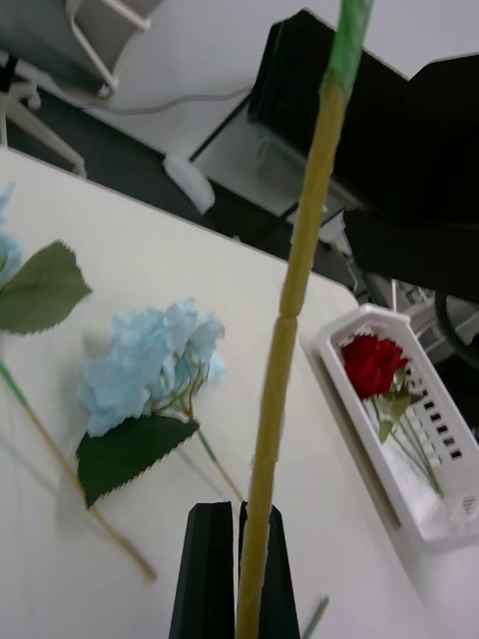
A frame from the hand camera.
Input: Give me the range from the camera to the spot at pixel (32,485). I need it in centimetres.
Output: 25.8 centimetres
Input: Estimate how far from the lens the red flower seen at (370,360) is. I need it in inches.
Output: 25.1 inches
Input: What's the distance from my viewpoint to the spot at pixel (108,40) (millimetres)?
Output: 1135 millimetres
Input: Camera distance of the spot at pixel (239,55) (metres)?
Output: 1.855 metres
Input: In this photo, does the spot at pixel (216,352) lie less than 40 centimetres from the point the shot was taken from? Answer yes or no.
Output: no
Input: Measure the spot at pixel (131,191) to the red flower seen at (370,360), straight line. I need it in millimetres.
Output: 1574 millimetres
